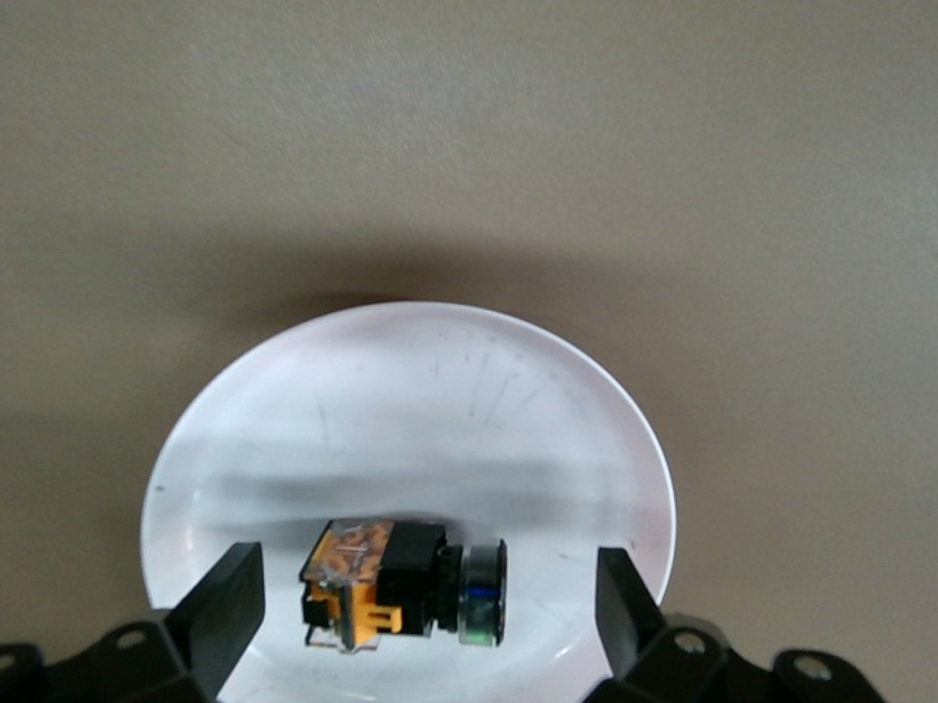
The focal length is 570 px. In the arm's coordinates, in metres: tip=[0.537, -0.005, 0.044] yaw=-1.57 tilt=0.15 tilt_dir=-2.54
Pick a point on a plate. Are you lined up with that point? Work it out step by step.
Plate: pixel (460, 416)
Going straight down, the gripper lands at: (430, 484)
Error right in the picture ≈ 0.012 m
Error up in the picture ≈ 0.027 m
Picture right, in the arm's axes = (cos(yaw), sin(yaw)) = (cos(-1.57), sin(-1.57)) = (0.001, -1.000)
Picture up, in the arm's axes = (-sin(yaw), cos(yaw)) = (1.000, 0.001)
Move = error right × picture right + error up × picture up = 0.012 × (0.001, -1.000) + 0.027 × (1.000, 0.001) = (0.027, -0.012) m
Target = tip + move = (0.537, -0.005) + (0.027, -0.012) = (0.564, -0.017) m
Length of the move = √(0.027² + (-0.012)²) = 0.030 m
Lined up (within 0.02 m)? 0.030 ≥ 0.02, so no
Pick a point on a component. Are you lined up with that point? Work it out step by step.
Component: pixel (378, 577)
Going straight down, the gripper lands at: (430, 484)
Error right in the picture ≈ -0.018 m
Error up in the picture ≈ -0.016 m
Picture right, in the arm's axes = (cos(yaw), sin(yaw)) = (cos(-1.57), sin(-1.57)) = (0.001, -1.000)
Picture up, in the arm's axes = (-sin(yaw), cos(yaw)) = (1.000, 0.001)
Move = error right × picture right + error up × picture up = -0.018 × (0.001, -1.000) + (-0.016) × (1.000, 0.001) = (-0.016, 0.018) m
Target = tip + move = (0.537, -0.005) + (-0.016, 0.018) = (0.521, 0.013) m
Length of the move = √((-0.016)² + 0.018²) = 0.024 m
Lined up (within 0.02 m)? 0.024 ≥ 0.02, so no
